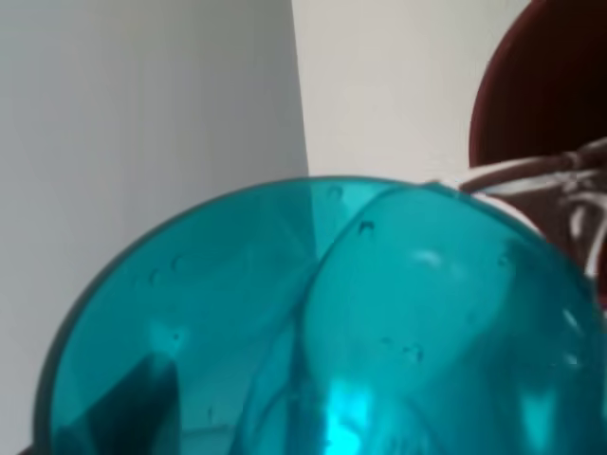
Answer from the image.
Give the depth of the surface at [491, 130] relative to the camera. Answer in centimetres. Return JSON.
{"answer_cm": 16}
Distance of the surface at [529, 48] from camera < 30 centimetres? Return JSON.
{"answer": true}
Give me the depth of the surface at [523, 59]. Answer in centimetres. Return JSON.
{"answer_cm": 15}
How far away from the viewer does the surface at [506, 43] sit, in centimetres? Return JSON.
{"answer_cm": 15}
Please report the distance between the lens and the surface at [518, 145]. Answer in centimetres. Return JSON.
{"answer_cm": 16}
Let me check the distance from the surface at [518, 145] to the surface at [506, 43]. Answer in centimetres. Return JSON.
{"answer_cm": 3}
